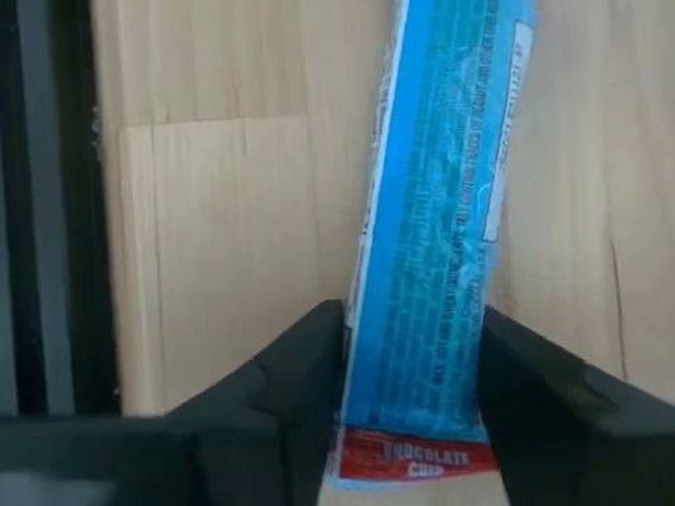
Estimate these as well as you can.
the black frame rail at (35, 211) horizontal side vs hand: left
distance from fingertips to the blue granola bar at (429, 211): 3.3 cm
